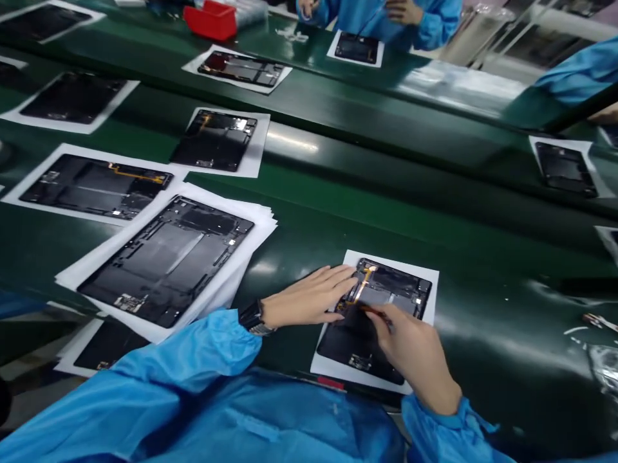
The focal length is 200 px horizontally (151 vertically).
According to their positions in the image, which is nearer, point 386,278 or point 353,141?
point 386,278

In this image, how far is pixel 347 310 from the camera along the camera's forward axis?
36.6 centimetres

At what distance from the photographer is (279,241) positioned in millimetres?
403

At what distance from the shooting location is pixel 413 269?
0.419m

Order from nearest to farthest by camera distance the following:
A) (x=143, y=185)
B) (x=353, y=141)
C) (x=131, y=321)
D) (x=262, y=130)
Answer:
1. (x=131, y=321)
2. (x=143, y=185)
3. (x=262, y=130)
4. (x=353, y=141)

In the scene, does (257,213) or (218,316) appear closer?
(218,316)

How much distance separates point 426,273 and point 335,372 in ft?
0.956

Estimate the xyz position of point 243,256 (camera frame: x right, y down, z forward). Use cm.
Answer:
(-11.0, 5.6, 32.3)

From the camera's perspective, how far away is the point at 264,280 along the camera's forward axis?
0.377m

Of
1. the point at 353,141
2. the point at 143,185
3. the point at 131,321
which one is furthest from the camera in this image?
the point at 353,141

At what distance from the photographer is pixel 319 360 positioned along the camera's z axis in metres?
0.326

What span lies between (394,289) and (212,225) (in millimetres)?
375

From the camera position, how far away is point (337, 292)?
316 millimetres

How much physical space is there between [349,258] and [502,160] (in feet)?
2.177

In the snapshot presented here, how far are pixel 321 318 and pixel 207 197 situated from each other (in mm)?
336

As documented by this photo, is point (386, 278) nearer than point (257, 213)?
No

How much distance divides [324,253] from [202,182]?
329mm

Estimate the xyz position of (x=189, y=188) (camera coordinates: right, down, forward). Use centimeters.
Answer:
(-22.3, -10.6, 35.9)

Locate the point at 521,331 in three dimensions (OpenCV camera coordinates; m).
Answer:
(0.414, 0.259, 0.413)

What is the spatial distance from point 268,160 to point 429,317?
56.1 centimetres

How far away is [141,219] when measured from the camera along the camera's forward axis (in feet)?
1.032

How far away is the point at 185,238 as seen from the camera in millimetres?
316

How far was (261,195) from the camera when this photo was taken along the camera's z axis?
0.429 meters
